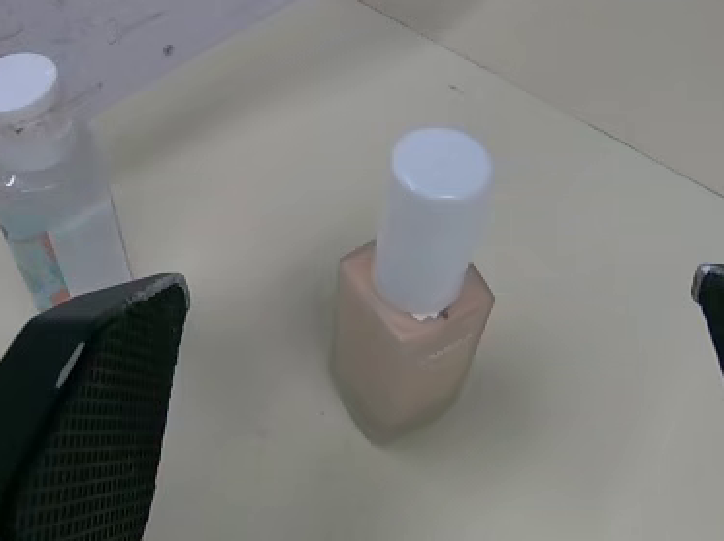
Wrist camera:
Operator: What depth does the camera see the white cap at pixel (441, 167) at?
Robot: approx. 6.6 inches
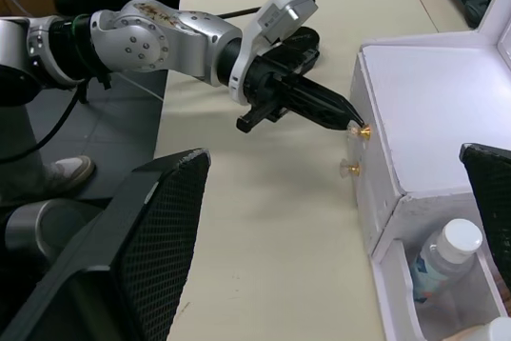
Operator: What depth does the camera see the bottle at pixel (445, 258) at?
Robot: approx. 9.3 inches
